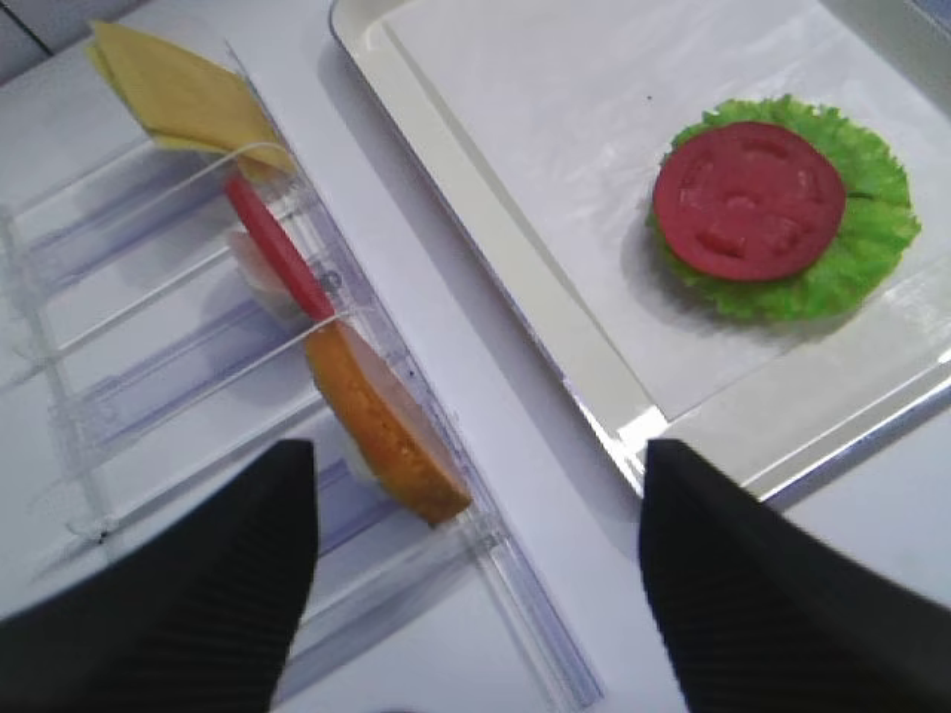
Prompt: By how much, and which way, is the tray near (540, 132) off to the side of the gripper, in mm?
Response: 37 millimeters to the right.

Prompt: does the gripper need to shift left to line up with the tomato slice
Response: No.

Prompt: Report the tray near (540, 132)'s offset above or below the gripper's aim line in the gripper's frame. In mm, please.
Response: 21 millimeters up.

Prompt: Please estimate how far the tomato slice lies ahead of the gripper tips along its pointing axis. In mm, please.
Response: 231 millimeters.

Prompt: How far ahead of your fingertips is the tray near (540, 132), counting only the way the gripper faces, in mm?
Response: 312 millimeters.

